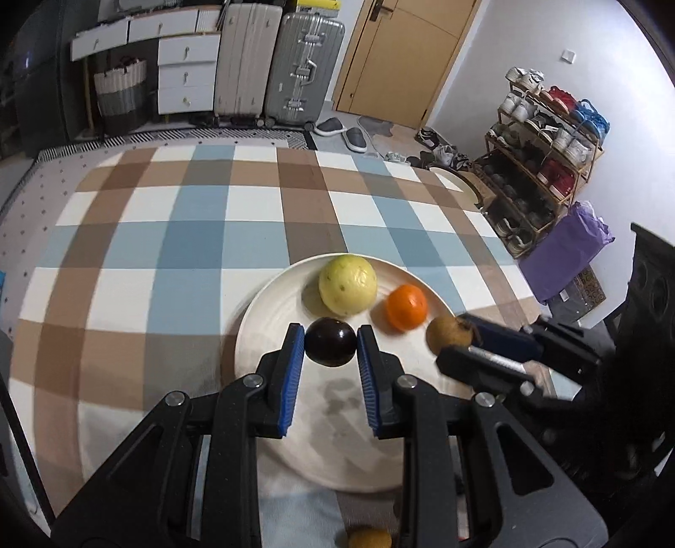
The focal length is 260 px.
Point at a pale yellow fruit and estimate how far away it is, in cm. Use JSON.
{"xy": [347, 285], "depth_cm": 20.0}
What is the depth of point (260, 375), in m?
0.09
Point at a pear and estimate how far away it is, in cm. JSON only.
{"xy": [448, 332], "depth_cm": 14.1}
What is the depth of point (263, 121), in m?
1.43
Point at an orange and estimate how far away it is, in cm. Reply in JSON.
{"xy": [407, 307], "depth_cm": 21.9}
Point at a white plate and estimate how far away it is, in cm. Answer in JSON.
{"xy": [270, 321], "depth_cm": 20.5}
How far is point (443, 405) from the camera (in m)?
0.07
